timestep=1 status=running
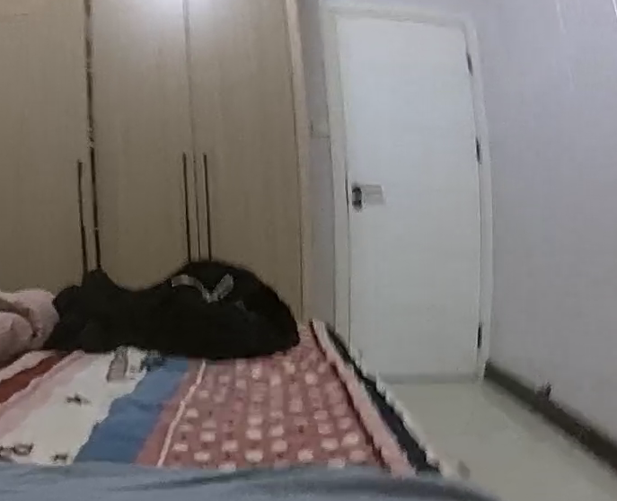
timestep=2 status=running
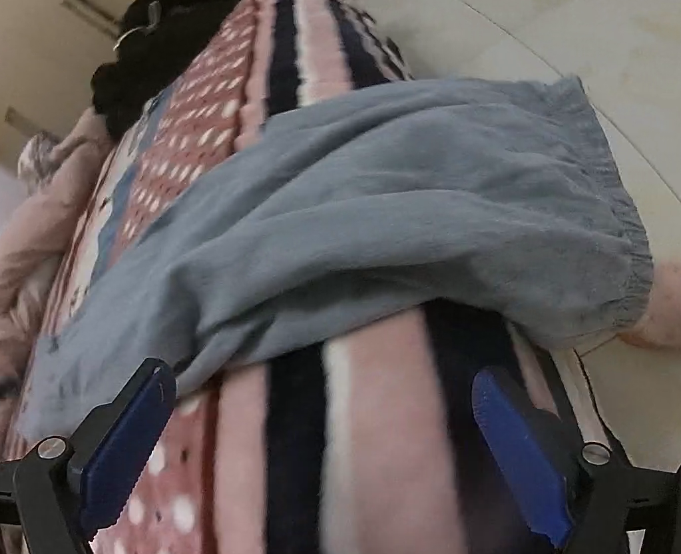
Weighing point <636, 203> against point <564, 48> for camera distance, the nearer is point <636, 203>.
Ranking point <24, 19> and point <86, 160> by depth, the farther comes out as point <24, 19>.
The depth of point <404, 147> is 0.17 m.
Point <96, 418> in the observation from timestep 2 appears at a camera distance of 0.08 m.
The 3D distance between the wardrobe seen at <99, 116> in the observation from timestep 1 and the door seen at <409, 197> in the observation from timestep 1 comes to 1.60 m.
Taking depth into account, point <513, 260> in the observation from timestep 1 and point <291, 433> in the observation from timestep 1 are 2.36 m apart.
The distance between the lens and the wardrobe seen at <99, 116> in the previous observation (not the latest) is 2.14 m.
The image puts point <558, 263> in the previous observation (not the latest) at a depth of 2.31 m.
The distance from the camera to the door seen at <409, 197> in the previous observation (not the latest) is 2.93 m.
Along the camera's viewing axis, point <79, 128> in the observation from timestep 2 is 0.99 m out.
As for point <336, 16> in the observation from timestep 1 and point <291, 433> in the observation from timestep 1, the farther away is point <336, 16> in the observation from timestep 1.
